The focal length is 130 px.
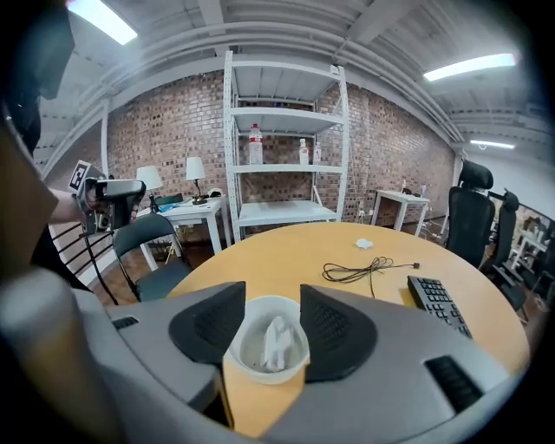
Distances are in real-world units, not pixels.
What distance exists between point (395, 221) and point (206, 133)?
3.261m

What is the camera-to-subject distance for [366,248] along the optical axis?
38.0 centimetres

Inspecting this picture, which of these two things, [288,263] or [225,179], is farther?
[225,179]

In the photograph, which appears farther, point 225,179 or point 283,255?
point 225,179

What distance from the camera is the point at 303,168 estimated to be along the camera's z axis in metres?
0.927

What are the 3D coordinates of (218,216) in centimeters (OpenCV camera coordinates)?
(-74.4, -6.5, 160.3)

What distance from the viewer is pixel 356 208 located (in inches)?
69.86

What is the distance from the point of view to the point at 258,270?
32.0 cm

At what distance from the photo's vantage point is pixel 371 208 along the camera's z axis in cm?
180.6

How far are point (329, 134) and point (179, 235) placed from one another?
7.881 ft

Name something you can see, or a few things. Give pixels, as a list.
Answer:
- white cup (257, 375)

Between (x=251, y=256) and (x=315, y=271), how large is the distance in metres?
0.185

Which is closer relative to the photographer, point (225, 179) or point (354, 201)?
point (225, 179)

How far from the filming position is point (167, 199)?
40.21 inches

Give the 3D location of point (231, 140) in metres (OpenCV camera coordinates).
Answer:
(-0.307, -0.541, 0.774)

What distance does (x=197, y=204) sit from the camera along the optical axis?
952 millimetres

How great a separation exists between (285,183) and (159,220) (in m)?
1.311

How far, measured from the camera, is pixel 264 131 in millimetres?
1242
